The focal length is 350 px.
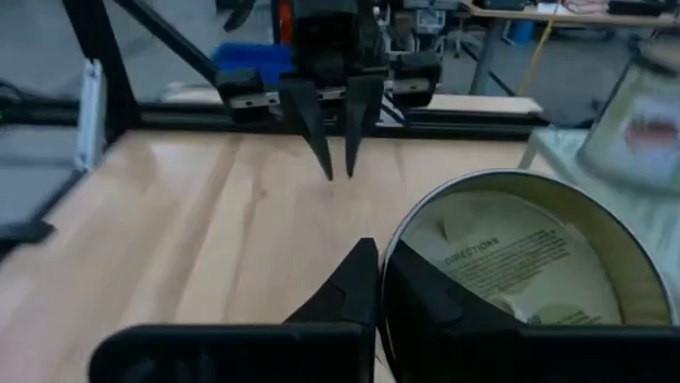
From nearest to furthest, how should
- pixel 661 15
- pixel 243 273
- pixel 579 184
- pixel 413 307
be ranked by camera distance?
pixel 413 307, pixel 579 184, pixel 243 273, pixel 661 15

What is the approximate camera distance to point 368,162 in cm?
51.1

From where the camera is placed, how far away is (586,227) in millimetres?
127

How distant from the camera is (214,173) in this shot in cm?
47.8

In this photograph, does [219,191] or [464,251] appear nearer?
[464,251]

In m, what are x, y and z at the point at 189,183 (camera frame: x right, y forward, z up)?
(-0.196, 0.458, 0.010)

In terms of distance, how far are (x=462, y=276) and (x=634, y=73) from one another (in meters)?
0.21

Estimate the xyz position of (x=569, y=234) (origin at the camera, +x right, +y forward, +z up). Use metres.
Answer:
(0.085, 0.130, -0.016)

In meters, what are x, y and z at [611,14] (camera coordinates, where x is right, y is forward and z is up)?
(1.510, 1.940, 0.985)

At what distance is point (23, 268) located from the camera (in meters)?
0.34

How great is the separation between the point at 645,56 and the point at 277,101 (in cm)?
26.3

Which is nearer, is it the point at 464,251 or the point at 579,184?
the point at 464,251

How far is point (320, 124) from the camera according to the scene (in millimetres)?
264

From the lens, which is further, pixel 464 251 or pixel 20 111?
pixel 20 111

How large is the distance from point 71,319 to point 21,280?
0.08 meters

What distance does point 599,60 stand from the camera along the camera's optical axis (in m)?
3.62

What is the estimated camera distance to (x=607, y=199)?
0.24m

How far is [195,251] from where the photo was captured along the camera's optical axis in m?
0.37

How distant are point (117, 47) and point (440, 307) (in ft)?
1.98

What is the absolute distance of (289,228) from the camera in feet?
1.30

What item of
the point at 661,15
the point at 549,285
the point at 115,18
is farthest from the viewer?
the point at 661,15

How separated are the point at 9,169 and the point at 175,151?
208mm

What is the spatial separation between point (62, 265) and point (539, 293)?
0.41 meters
